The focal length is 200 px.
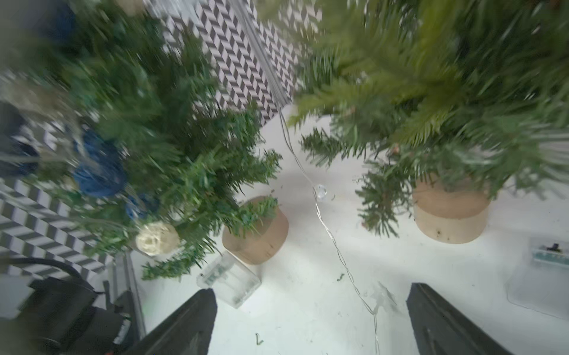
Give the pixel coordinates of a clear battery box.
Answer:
[229, 283]

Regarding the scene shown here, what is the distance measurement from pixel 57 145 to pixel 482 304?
14.72 inches

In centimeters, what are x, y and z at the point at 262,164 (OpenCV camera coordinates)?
(-3.5, -1.9, 25.1)

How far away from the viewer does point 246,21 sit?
69.8cm

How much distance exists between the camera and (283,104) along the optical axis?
2.801 ft

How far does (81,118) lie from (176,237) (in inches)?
4.06

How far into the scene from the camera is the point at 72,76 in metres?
0.134

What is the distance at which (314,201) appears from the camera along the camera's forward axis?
37.0cm

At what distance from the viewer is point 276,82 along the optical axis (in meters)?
0.800

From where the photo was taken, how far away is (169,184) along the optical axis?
174 mm

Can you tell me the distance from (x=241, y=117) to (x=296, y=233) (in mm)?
199

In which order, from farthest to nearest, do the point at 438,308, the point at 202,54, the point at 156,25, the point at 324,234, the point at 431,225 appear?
the point at 324,234 → the point at 431,225 → the point at 202,54 → the point at 156,25 → the point at 438,308

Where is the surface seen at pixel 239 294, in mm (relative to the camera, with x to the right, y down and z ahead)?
(-73, 149, 282)

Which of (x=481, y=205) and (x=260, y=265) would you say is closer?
(x=481, y=205)

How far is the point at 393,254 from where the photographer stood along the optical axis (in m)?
0.256

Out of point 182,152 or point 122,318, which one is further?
point 122,318

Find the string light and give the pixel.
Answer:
[321,192]

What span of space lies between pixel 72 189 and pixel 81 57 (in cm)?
8.8

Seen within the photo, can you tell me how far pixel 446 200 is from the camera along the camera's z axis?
21.0 cm
